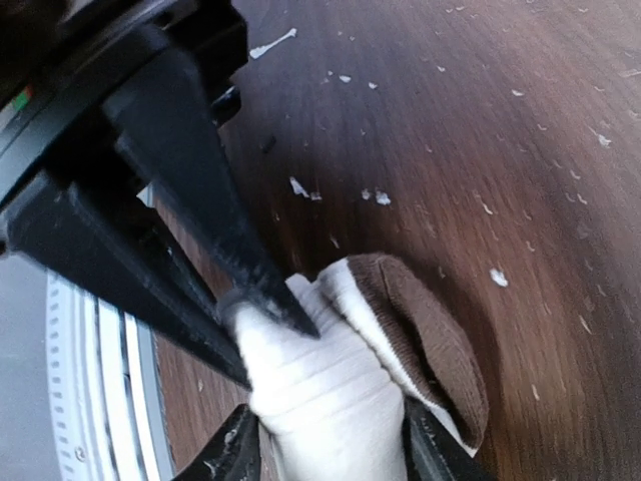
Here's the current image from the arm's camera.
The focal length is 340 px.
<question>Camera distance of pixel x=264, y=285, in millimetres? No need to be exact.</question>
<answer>77 mm</answer>
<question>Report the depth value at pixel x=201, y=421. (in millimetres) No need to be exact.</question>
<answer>128 mm</answer>
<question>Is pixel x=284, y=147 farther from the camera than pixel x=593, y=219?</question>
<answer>yes</answer>
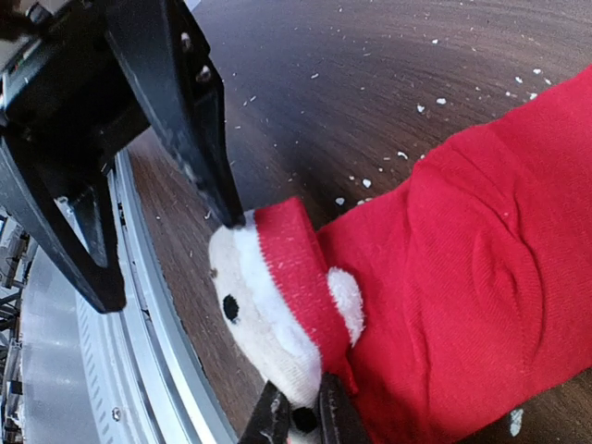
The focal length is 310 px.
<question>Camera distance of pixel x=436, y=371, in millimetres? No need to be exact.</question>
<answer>75 mm</answer>
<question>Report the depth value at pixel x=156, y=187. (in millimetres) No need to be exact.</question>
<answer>237 mm</answer>
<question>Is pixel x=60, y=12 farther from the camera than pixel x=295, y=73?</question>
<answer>no</answer>
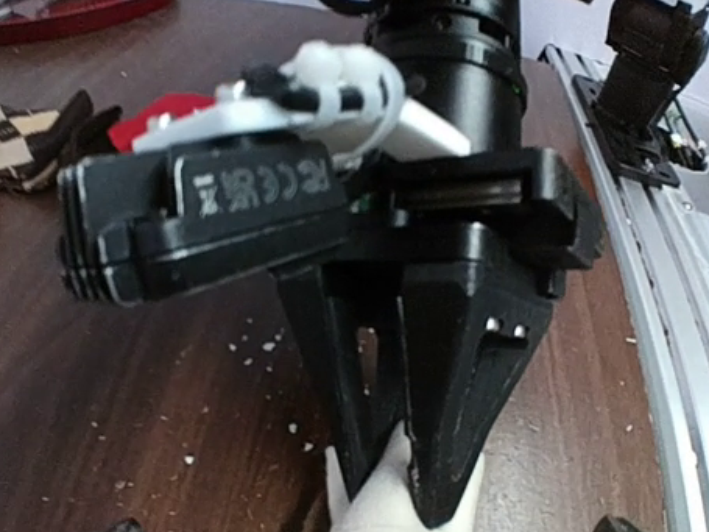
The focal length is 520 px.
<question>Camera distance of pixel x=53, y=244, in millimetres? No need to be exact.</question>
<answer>242 mm</answer>
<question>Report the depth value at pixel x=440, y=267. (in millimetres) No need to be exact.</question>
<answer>124 mm</answer>
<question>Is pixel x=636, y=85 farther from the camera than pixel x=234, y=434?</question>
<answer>yes</answer>
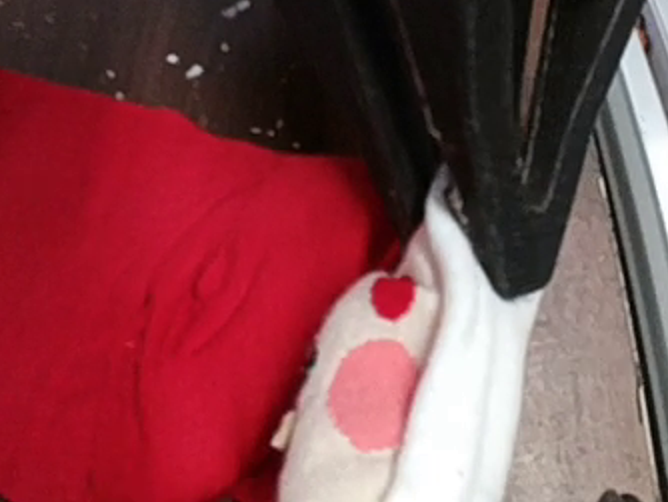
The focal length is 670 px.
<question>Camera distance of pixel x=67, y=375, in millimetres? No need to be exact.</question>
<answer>119 mm</answer>
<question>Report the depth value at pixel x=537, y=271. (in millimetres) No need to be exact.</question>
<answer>114 mm</answer>
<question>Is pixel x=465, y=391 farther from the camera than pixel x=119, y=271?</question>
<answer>no</answer>
